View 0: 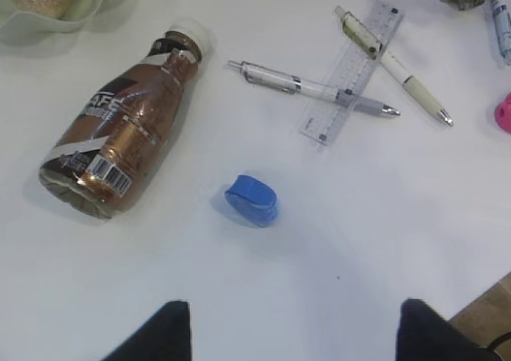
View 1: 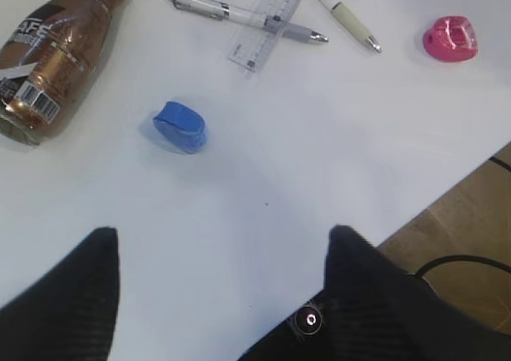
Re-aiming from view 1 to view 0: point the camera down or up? up
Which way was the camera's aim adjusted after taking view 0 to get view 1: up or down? down
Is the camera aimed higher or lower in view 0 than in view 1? higher
